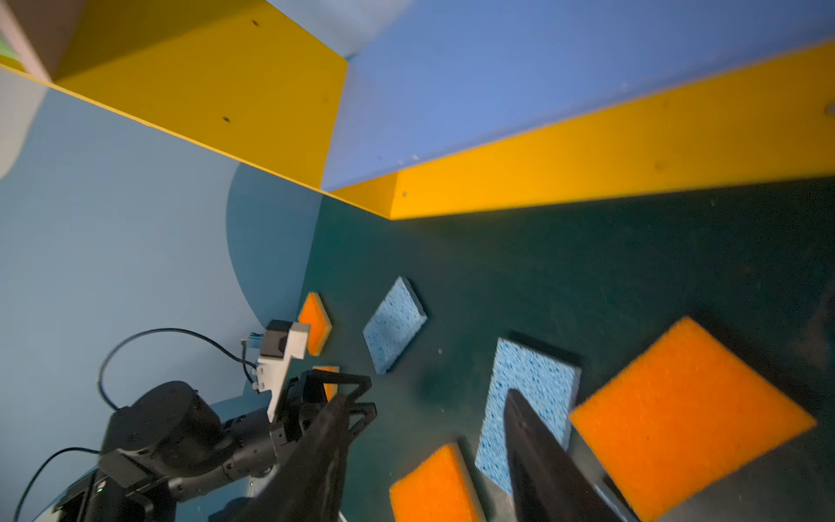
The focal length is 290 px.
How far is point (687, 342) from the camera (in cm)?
20.2
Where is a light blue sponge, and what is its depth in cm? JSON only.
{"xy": [398, 318], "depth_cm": 43.4}
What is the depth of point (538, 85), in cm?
19.3
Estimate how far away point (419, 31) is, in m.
0.327
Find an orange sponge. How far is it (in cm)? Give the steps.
Location: (688, 416)
Opposite edges: (607, 471), (752, 369)
Apparent span = √((752 − 607)² + (471 − 369)²) = 177 px
True span ≈ 11.4 cm
Depth = focal length × true span / apparent span = 290 × 11.4 / 177 = 18.7 cm
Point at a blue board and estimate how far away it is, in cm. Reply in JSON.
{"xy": [474, 71], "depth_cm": 24.2}
